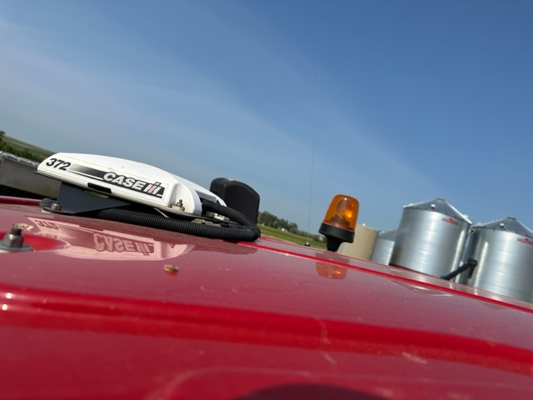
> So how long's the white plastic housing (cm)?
I'd put the white plastic housing at 30.9 cm.
